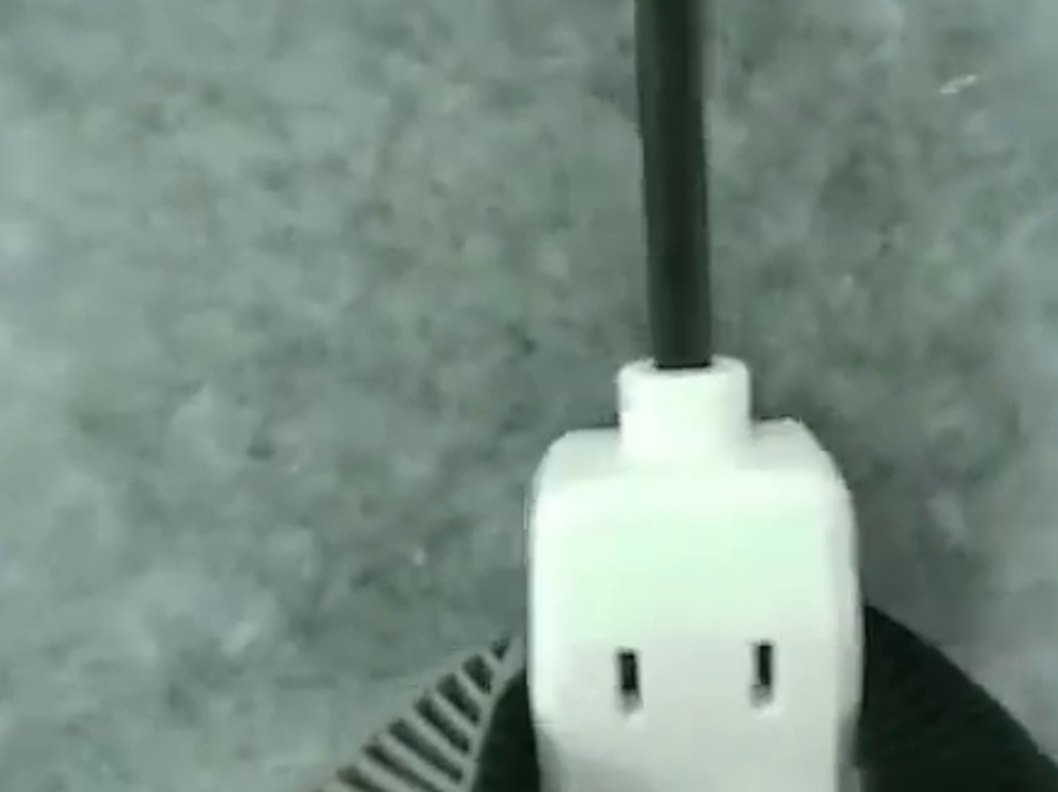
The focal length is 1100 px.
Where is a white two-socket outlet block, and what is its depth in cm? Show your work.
Pixel: (695, 603)
Edges: (530, 656), (859, 656)
Span in pixels = 859 - 530 = 329 px
True span ~ 3.1 cm
Distance = focal length * true span / span in pixels = 1100 * 3.1 / 329 = 10.4 cm
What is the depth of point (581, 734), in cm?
10.3
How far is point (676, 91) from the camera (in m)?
0.10
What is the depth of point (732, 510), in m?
0.10
